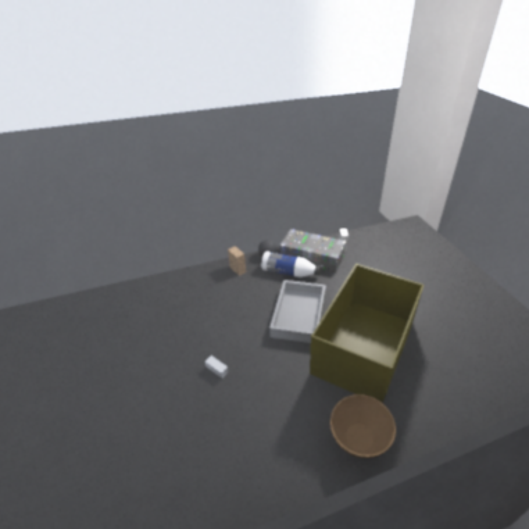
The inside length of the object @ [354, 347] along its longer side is 0.271 meters.
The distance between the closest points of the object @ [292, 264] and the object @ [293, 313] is 0.046 meters.
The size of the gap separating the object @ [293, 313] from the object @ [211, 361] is 0.144 meters.
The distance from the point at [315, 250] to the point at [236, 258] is 0.246 meters.
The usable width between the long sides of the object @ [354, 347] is 0.173 meters.
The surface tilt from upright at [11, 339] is 90 degrees.
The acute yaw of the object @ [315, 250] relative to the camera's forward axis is 63 degrees.
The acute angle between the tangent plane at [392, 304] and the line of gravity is 0 degrees.
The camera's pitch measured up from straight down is 51 degrees.
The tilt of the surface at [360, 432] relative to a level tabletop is 1 degree.
